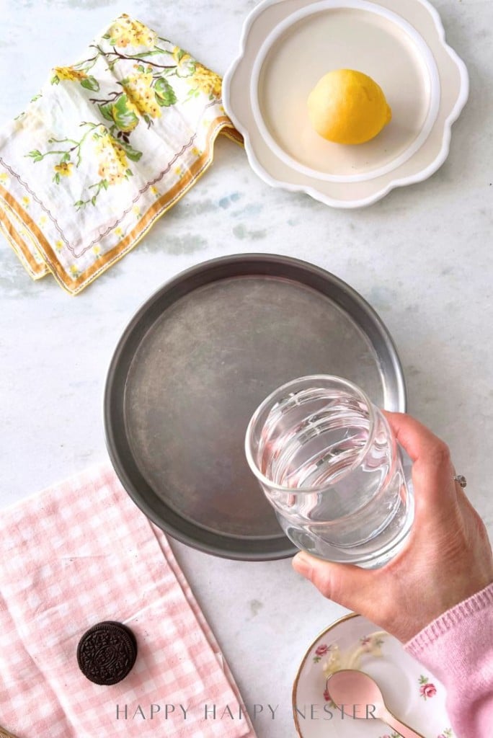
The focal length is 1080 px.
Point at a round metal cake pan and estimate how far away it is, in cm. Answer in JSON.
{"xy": [223, 387], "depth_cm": 72.5}
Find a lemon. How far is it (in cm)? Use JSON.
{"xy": [347, 107], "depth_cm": 70.6}
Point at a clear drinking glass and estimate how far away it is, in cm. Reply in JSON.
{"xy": [332, 470], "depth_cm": 66.1}
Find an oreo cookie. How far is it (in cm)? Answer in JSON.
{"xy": [107, 652], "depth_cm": 71.8}
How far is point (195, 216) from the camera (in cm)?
75.8
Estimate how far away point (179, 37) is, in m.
0.77
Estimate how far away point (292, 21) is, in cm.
74.9
